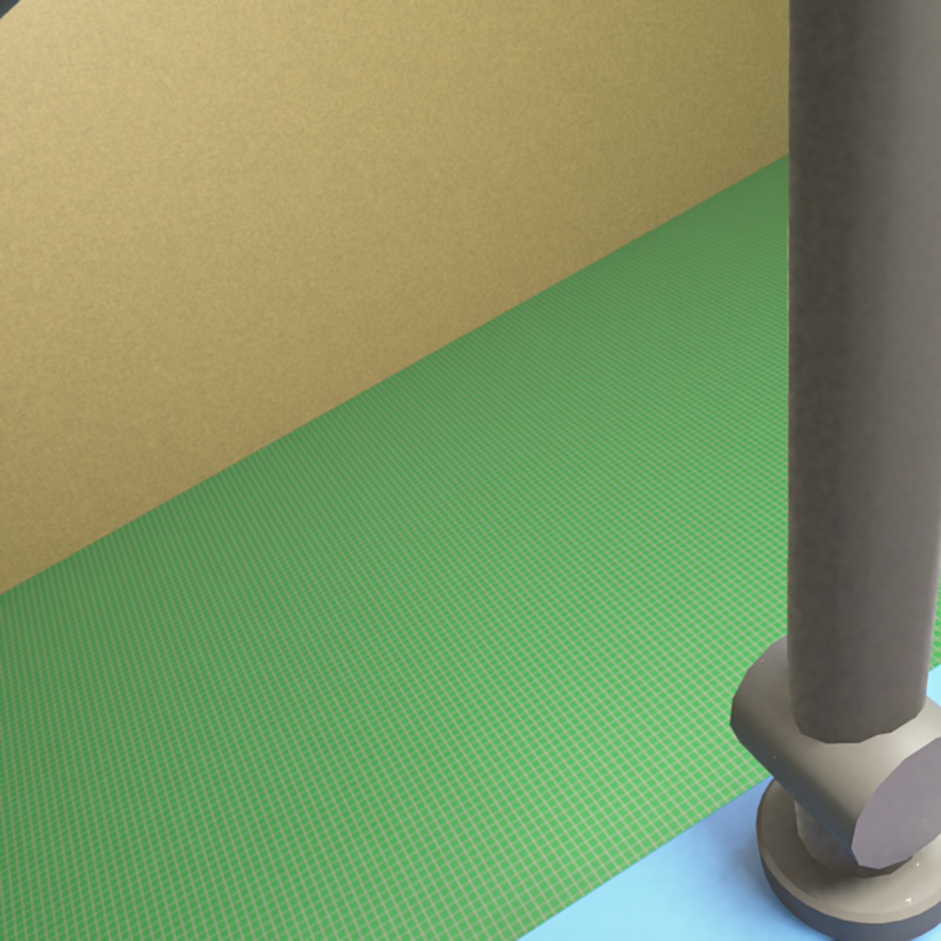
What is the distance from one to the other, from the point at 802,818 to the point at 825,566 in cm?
22.4

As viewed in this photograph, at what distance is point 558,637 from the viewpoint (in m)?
2.087

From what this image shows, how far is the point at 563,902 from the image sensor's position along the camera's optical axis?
5.372 feet

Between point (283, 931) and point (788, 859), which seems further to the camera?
point (283, 931)

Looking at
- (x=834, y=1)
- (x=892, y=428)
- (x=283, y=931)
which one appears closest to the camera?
(x=834, y=1)

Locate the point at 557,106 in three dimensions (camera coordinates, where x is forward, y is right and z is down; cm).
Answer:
(303.2, 25.6, -107.0)

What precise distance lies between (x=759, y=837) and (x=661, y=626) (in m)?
1.372

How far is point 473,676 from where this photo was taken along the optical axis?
2065 mm

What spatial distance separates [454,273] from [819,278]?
270.5 cm

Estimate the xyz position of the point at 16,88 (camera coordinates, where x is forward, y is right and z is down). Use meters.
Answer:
(2.284, -1.007, -0.846)

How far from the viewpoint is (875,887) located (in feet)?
2.077

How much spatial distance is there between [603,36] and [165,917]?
100.80 inches

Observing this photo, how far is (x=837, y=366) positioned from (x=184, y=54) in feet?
7.739

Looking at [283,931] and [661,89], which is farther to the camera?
[661,89]

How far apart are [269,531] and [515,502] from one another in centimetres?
64.9

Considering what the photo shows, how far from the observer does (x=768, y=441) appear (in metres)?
2.398

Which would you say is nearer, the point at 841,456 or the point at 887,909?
the point at 841,456

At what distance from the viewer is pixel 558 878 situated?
1.672 meters

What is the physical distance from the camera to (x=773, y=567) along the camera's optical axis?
6.833 ft

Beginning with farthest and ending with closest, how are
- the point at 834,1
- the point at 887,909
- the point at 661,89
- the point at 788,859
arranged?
1. the point at 661,89
2. the point at 788,859
3. the point at 887,909
4. the point at 834,1

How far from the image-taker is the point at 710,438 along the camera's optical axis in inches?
97.03

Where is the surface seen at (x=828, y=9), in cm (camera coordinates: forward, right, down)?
(36.8, 12.8, -16.4)

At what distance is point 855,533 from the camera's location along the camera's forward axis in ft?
1.594
